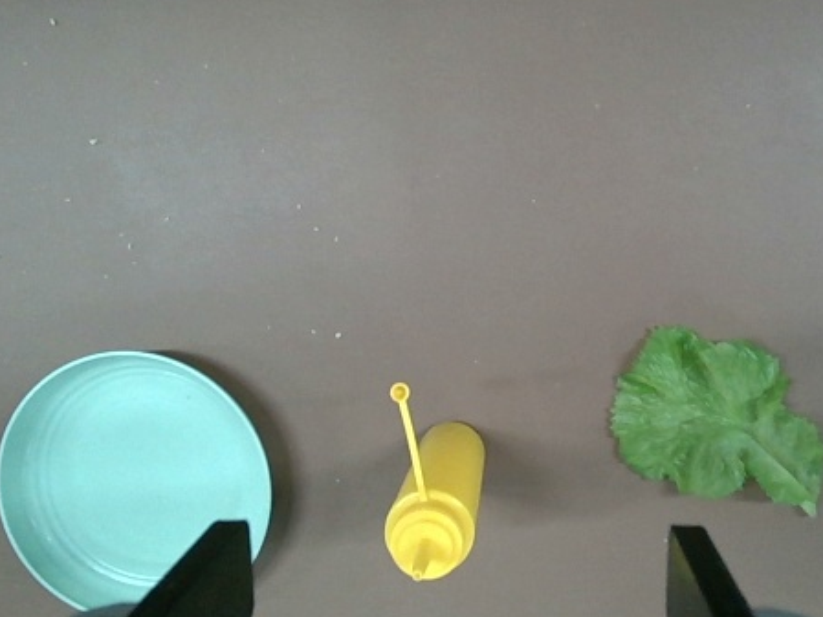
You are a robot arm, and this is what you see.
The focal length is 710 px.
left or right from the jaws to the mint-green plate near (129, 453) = Left
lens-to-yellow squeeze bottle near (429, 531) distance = 14.1 inches
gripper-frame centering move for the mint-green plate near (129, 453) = 10.6 inches to the left, 4.2 inches down
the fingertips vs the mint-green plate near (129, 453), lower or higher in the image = Lower
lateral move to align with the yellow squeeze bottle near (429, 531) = 1.2 inches to the left
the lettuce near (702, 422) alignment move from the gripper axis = 5.7 inches to the right, 2.9 inches down
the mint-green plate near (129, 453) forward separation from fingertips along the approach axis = 13.6 inches
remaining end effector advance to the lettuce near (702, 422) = 12.6 inches
